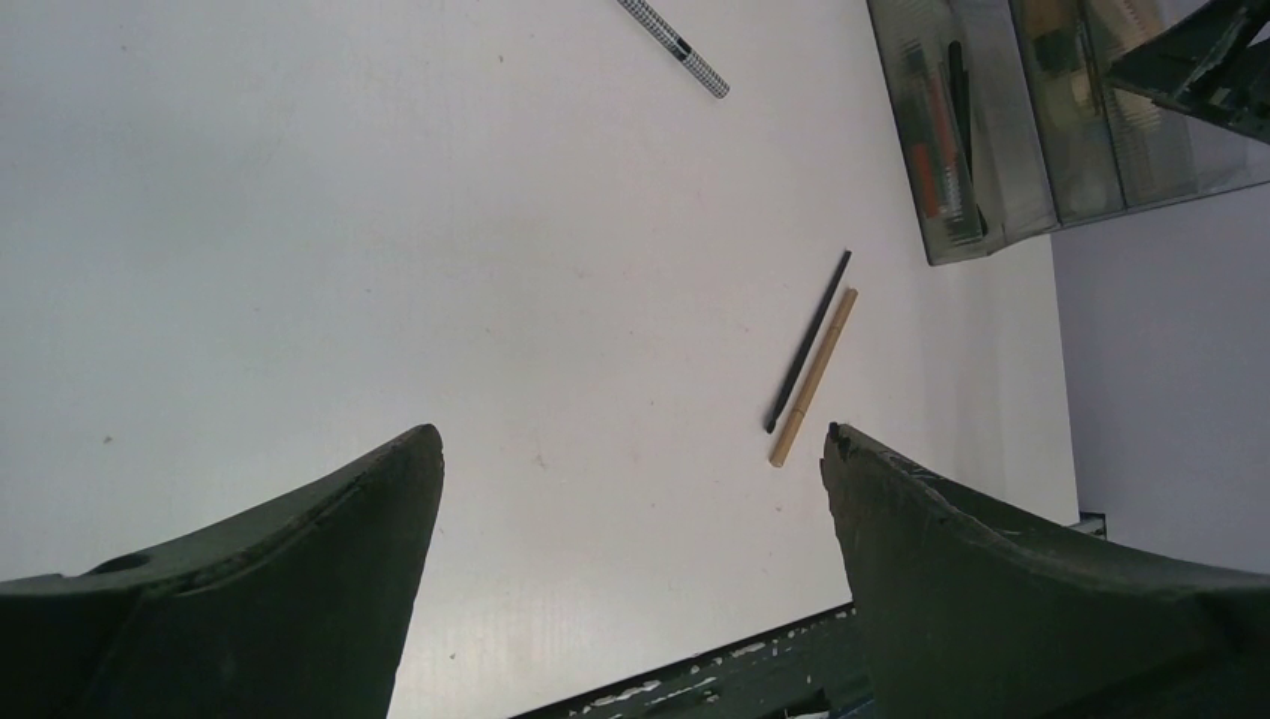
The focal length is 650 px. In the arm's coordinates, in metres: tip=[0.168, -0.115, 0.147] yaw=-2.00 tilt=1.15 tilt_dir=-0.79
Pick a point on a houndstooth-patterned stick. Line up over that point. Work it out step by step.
Houndstooth-patterned stick: at (676, 51)
Going straight down, the gripper lands at: (414, 445)
Offset right in the picture ≈ 0.143 m
Offset up in the picture ≈ 0.229 m
Picture right, in the arm's axes = (cos(yaw), sin(yaw)) = (cos(-2.00), sin(-2.00)) = (-0.416, -0.909)
Picture up, in the arm's axes = (-sin(yaw), cos(yaw)) = (0.909, -0.416)
Move = offset right * picture right + offset up * picture up = 0.143 * (-0.416, -0.909) + 0.229 * (0.909, -0.416) = (0.149, -0.225) m
Target = tip + move = (0.168, -0.115) + (0.149, -0.225) = (0.317, -0.340) m
Distance to move = sqrt(0.149^2 + (-0.225)^2) = 0.270 m
Lined up before moving (within 0.02 m)? 0.270 >= 0.02, so no
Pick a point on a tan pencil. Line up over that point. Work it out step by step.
Tan pencil: at (848, 298)
Going straight down, the gripper lands at: (414, 445)
Offset right in the picture ≈ 0.305 m
Offset up in the picture ≈ 0.104 m
Picture right, in the arm's axes = (cos(yaw), sin(yaw)) = (cos(-2.00), sin(-2.00)) = (-0.416, -0.909)
Picture up, in the arm's axes = (-sin(yaw), cos(yaw)) = (0.909, -0.416)
Move = offset right * picture right + offset up * picture up = 0.305 * (-0.416, -0.909) + 0.104 * (0.909, -0.416) = (-0.032, -0.321) m
Target = tip + move = (0.168, -0.115) + (-0.032, -0.321) = (0.136, -0.436) m
Distance to move = sqrt((-0.032)^2 + (-0.321)^2) = 0.323 m
Lined up before moving (within 0.02 m)? 0.323 >= 0.02, so no
